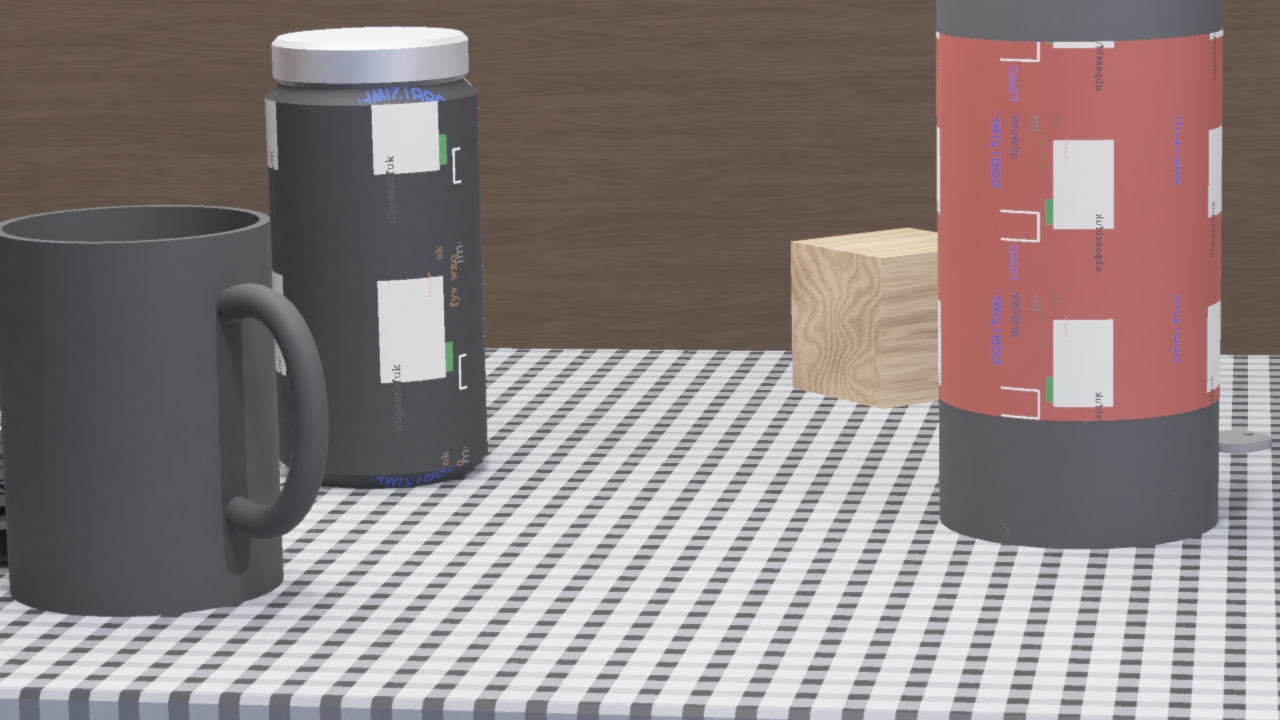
depth reading for the mug at pixel <150, 410>: 40.0 in
the block at pixel <866, 317> depth (from camera): 51.8 in
pixel <158, 333> vs the jar at pixel <382, 247> farther: the jar at pixel <382, 247>
distance from camera to pixel <1215, 180>: 42.9 in
